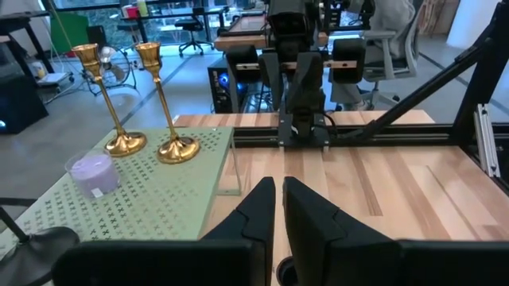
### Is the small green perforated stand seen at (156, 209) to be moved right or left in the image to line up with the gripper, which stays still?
right

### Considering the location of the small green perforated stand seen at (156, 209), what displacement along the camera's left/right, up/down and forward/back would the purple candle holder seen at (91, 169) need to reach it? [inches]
right by 3.5, down by 1.8, back by 0.5

